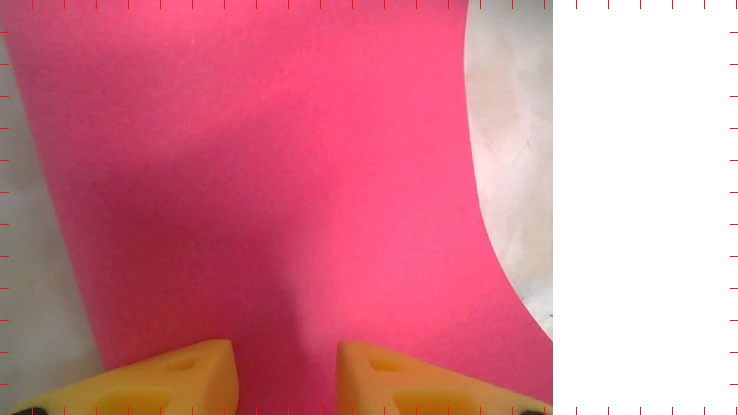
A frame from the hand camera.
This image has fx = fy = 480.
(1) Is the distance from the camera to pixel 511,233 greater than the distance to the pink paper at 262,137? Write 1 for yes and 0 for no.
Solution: 1
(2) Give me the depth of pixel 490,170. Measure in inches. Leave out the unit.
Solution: 5
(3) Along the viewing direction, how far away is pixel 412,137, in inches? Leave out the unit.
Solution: 4
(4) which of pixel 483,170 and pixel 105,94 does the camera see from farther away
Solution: pixel 483,170
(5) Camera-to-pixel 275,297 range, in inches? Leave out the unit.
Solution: 4
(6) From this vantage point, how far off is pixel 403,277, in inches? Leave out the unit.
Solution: 4
